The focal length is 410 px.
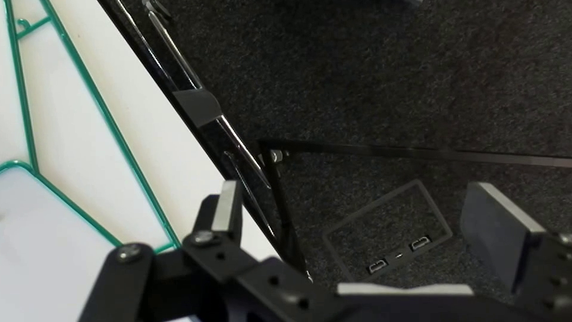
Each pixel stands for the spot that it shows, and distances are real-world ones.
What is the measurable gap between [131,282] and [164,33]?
104.8cm

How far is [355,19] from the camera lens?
1.14 metres

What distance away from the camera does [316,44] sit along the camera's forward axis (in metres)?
1.16

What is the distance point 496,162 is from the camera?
121.0cm

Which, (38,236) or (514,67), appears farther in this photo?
(514,67)

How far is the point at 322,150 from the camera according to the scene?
109.5 cm

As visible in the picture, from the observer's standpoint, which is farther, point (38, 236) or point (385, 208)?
point (385, 208)

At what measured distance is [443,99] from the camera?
1.18 metres

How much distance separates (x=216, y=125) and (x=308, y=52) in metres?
0.34

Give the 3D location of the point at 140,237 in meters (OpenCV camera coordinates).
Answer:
(-0.179, 0.093, 0.496)

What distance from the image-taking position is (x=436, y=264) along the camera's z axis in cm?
128.3

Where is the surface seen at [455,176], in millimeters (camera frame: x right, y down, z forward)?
(499, 44, 1223)

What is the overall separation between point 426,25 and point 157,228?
3.155 ft

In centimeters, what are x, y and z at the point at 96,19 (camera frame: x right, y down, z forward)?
(-21.3, -15.8, 44.2)

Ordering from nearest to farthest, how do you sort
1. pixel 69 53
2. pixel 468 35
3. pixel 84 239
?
pixel 69 53, pixel 84 239, pixel 468 35

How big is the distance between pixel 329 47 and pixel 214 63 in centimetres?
33.8

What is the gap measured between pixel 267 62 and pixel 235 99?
0.473 feet

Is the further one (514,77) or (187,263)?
(514,77)

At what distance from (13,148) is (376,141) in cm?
94.2

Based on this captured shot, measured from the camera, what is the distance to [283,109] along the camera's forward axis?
47.24 inches

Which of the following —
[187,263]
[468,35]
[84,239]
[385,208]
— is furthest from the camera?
[385,208]

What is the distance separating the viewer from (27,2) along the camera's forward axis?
0.44 meters

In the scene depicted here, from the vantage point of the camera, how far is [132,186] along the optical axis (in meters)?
0.48
